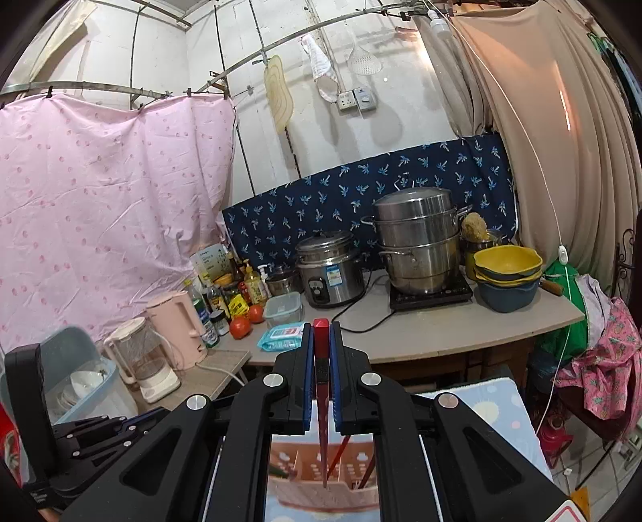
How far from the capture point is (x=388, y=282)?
1056mm

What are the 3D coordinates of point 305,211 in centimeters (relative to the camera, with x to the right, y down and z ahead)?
(-7.9, -27.3, 115.0)

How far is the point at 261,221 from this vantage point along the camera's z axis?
1238mm

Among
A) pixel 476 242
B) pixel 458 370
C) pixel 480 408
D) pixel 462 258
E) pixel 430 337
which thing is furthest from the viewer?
pixel 462 258

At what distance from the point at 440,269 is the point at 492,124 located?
74.9 cm

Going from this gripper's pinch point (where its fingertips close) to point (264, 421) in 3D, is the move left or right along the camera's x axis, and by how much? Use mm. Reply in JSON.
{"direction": "left", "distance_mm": 18}

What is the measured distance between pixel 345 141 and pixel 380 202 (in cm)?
53.0

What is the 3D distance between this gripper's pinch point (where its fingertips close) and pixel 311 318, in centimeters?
80.3

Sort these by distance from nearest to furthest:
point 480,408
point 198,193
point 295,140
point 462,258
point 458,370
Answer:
point 480,408
point 458,370
point 462,258
point 198,193
point 295,140

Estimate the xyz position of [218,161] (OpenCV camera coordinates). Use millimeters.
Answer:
(-550, -573, 1143)

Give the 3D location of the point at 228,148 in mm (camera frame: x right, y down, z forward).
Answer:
(-520, -669, 1189)

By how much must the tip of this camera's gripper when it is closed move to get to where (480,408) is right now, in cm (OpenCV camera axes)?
(31.7, 24.2, 23.8)

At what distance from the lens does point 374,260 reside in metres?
1.17

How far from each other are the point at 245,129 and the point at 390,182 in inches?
33.54

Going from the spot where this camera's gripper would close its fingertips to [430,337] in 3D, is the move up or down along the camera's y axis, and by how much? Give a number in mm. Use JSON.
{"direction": "down", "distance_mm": 148}

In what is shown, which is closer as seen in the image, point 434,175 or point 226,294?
point 434,175

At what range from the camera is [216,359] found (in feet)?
2.39

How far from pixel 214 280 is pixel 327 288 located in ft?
2.02

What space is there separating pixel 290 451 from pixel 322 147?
3.969ft

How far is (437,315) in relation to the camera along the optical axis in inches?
27.91

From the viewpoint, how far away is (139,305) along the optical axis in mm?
741

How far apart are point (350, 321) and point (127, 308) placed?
811 millimetres

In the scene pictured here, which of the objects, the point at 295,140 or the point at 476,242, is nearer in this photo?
the point at 476,242

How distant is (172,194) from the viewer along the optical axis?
95.7 centimetres

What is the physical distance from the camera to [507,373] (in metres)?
0.45

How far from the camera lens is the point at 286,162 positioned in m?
1.20

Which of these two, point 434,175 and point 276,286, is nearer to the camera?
point 434,175
